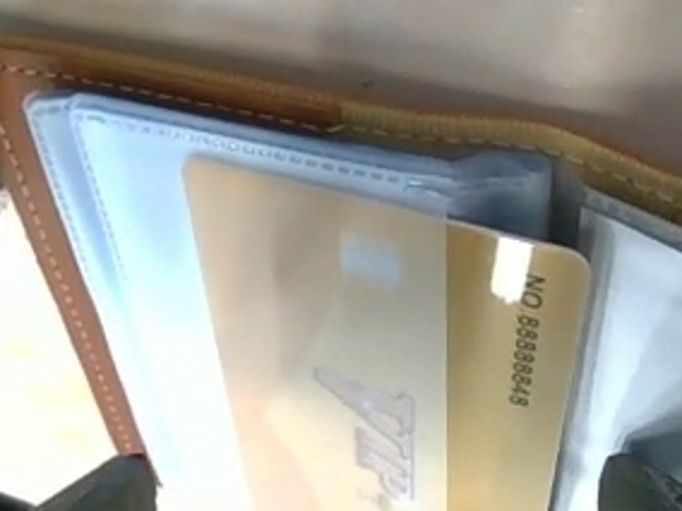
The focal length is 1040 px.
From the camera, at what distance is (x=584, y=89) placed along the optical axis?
0.12m

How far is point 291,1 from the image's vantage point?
127 millimetres

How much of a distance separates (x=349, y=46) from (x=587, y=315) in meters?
0.04

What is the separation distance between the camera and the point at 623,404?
5.24 inches

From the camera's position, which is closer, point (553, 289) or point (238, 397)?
point (553, 289)

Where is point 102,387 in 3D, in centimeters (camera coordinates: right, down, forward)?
(-4.3, 2.4, 19.0)

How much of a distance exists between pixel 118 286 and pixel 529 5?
0.260ft

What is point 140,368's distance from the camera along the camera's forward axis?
175mm

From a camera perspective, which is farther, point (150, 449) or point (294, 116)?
point (150, 449)

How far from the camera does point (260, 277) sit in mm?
145

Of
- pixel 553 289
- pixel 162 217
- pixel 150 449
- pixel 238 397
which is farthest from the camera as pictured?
pixel 150 449

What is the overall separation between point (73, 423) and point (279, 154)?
11.4cm

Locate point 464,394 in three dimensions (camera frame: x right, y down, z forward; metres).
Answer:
(0.017, 0.019, 0.142)

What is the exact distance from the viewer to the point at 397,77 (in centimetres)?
12.8

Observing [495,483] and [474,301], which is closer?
[474,301]

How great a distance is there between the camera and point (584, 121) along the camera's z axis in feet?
0.40

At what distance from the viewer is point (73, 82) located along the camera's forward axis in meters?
0.15

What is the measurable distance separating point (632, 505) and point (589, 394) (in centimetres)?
1.6

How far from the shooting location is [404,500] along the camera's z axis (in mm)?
166

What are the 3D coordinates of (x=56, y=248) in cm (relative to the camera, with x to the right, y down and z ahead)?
(-4.5, -0.1, 16.9)

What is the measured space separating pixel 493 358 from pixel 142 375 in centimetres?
6.7

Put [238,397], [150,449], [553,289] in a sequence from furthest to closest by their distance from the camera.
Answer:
[150,449]
[238,397]
[553,289]
